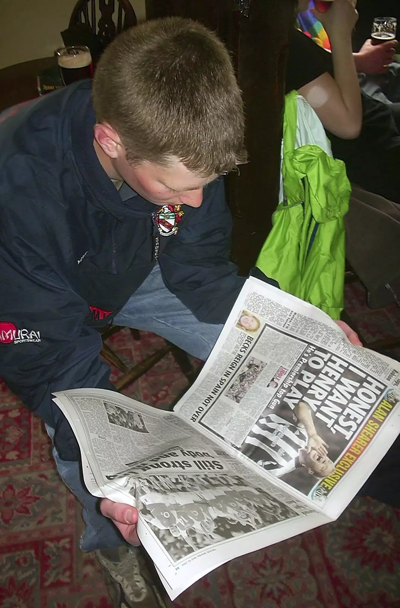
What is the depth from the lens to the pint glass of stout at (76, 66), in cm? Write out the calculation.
Opposite edges: (67, 46), (67, 85)
Physical size parallel to the image plane ~ 7.8 cm
Size in the image = 85 - 46 = 39 px
Focal length ~ 480 px
Depth = focal length * physical size / size in the image = 480 * 7.8 / 39 = 96.0 cm
